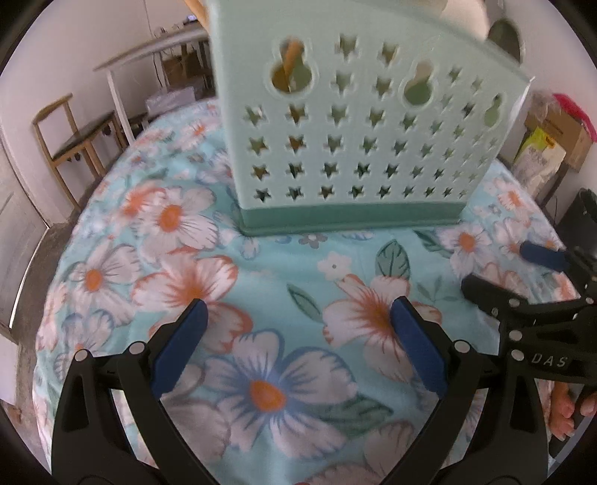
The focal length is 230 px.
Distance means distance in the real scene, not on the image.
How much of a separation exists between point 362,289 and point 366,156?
0.231 ft

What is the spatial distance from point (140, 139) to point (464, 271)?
0.410 m

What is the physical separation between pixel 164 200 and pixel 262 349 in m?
0.126

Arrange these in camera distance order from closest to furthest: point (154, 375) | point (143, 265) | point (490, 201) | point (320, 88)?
point (154, 375)
point (320, 88)
point (143, 265)
point (490, 201)

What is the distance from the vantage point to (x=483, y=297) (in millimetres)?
99

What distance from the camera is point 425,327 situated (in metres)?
0.078

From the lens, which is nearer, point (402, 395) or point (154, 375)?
point (154, 375)

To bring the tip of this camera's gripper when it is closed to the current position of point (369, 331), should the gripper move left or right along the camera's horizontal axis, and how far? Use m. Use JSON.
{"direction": "right", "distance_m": 0.035}

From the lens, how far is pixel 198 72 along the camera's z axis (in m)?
1.414

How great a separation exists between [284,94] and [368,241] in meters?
0.099

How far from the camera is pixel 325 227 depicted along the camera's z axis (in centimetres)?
14.6

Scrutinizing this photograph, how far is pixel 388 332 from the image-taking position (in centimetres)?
10.3

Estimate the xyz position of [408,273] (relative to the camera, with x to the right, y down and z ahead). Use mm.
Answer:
(65, 22, 126)

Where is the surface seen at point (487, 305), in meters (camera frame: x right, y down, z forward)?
(0.109, 0.040, 0.096)

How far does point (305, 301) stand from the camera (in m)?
0.113

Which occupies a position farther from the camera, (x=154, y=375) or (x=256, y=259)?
(x=256, y=259)

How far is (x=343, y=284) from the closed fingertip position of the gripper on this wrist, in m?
0.027

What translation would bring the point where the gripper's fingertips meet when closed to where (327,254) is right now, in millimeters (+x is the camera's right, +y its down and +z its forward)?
(16, -25, 3)

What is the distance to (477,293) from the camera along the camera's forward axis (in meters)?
0.104

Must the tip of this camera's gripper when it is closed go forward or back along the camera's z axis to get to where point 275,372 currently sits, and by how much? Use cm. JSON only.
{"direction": "back", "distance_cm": 4.0}

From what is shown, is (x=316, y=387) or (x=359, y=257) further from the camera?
(x=359, y=257)

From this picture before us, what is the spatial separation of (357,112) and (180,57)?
1.823m

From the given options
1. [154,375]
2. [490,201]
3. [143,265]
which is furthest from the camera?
[490,201]

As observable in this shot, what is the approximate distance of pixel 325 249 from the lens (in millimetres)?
136

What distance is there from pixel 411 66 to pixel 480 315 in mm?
143

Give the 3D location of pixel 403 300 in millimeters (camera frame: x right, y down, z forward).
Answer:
(49, 30, 99)

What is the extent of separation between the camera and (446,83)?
0.238 feet
